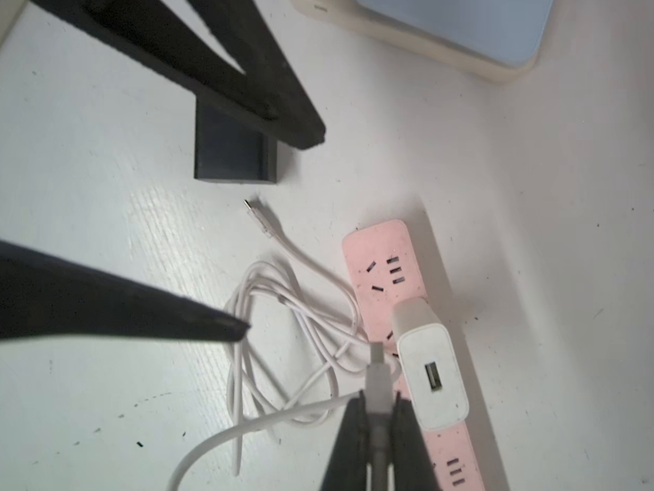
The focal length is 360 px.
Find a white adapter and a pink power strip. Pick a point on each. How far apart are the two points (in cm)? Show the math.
White adapter: pixel (428, 359), depth ≈ 16.8 cm
Pink power strip: pixel (382, 265), depth ≈ 22.7 cm
Difference in the image plane ≈ 4.0 cm
Depth difference = 22.7 - 16.8 = 5.9 cm
Straight-line distance = √(difference in the image plane² + depth difference²) = √(4.0² + 5.9²) = 7.1 cm
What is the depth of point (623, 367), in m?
0.26
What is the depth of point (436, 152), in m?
0.26
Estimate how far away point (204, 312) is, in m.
0.07
